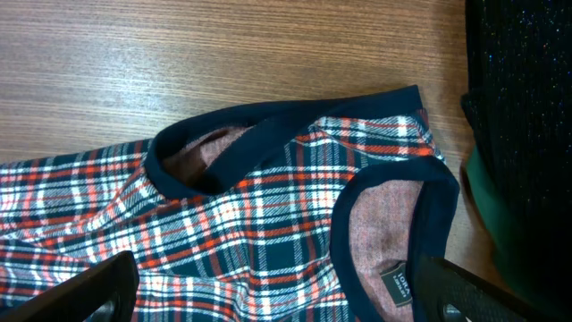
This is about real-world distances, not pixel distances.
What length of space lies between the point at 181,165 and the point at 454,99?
213mm

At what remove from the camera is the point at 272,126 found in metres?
0.207

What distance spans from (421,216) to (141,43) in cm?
26.2

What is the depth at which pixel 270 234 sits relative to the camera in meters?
0.213

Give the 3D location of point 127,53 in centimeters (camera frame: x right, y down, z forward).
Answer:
(-12.8, -8.8, 23.6)

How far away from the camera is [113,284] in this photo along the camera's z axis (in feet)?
0.261

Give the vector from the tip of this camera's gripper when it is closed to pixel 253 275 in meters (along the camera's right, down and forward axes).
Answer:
(-0.022, 0.052, 0.122)

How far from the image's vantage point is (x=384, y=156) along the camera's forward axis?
206 mm

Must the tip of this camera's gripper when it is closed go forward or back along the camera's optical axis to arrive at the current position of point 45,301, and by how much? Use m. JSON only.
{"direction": "back", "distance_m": 0.035}

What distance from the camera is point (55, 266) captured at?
265 mm

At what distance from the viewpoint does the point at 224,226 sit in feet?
0.724

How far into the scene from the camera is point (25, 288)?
0.273 metres

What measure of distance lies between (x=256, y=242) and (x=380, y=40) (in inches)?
6.94

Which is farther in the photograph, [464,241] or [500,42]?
[464,241]

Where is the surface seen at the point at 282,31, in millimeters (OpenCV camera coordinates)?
(0, -98, 222)

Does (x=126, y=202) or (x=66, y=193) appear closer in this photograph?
(x=126, y=202)

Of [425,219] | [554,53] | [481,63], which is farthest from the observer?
[425,219]

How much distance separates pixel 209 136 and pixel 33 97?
166mm

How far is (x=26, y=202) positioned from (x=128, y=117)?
0.345ft

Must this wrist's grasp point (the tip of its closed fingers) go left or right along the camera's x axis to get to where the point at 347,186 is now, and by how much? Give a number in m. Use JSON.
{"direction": "right", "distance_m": 0.050}

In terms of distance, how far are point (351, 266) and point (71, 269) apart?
0.829ft

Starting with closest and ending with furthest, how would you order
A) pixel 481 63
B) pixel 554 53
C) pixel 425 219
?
1. pixel 554 53
2. pixel 481 63
3. pixel 425 219

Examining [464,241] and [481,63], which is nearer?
[481,63]

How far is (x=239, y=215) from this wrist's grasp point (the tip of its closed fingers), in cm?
12.5

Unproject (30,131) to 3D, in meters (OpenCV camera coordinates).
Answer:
(-0.223, -0.025, 0.253)

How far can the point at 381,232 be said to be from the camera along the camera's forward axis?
0.235 meters

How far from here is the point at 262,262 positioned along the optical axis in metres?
0.214
